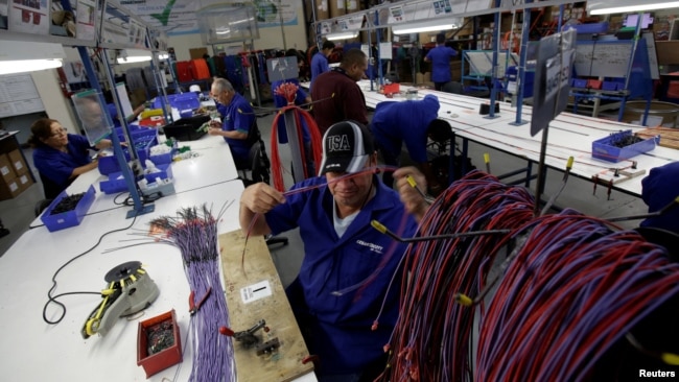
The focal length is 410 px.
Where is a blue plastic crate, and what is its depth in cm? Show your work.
Location: (621, 152)
Opposite edges: (591, 150), (659, 141)
Size in the image = sqrt((659 - 591)^2 + (150 - 141)^2) = 69 px
True size ≈ 35.2 cm
Depth = focal length * true size / size in the image = 410 * 35.2 / 69 = 209.2 cm
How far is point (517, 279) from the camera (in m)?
0.741
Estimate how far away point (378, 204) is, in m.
1.451
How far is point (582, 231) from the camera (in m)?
0.730
